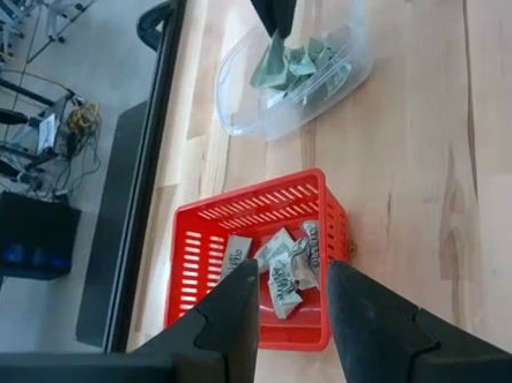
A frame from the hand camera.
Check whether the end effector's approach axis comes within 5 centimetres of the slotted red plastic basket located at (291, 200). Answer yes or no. yes
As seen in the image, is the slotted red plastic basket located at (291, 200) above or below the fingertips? above
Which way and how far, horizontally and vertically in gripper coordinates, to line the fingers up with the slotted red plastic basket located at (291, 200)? 1.3 centimetres right, 3.2 centimetres down
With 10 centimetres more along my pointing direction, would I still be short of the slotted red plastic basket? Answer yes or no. yes
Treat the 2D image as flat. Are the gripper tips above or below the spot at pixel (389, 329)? above
